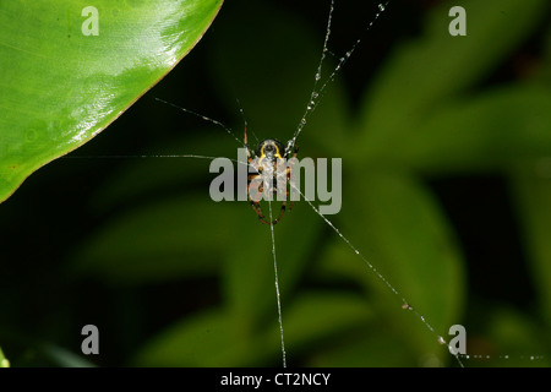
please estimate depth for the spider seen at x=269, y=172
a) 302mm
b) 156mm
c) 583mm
b)
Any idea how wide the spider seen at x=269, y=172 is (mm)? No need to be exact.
7mm.
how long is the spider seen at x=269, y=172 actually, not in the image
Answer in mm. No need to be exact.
14mm.
